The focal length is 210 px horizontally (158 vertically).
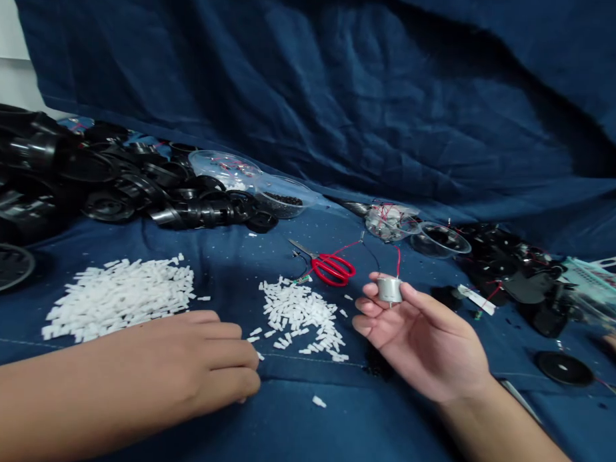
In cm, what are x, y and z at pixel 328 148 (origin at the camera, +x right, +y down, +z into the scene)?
(4.0, -22.2, 42.8)

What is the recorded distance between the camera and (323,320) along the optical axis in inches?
10.88

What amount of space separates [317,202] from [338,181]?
3.57 inches

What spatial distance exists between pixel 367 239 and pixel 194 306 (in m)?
0.420

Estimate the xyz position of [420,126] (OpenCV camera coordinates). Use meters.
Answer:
(0.210, -0.259, 0.403)

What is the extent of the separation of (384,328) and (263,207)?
0.320 metres

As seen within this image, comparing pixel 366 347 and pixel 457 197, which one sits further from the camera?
pixel 457 197

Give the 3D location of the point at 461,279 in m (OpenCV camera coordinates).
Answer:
(0.365, 0.153, 0.518)

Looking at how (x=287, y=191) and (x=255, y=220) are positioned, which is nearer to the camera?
(x=255, y=220)

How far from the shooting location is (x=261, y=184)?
51.5cm

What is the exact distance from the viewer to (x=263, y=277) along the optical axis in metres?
0.296

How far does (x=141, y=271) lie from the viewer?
0.739 feet

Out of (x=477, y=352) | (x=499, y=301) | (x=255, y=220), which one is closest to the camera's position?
(x=477, y=352)

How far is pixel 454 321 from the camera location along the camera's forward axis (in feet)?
0.654

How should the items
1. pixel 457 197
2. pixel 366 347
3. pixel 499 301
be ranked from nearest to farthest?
pixel 366 347 < pixel 499 301 < pixel 457 197

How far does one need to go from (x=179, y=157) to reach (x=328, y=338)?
46.0 centimetres

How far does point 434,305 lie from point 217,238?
29.5cm

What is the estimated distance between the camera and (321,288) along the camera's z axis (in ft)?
1.063

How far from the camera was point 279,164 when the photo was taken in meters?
0.463

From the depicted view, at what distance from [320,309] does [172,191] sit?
31.3 cm

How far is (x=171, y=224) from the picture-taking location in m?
0.271

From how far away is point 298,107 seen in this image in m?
0.360

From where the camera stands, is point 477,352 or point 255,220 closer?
point 477,352
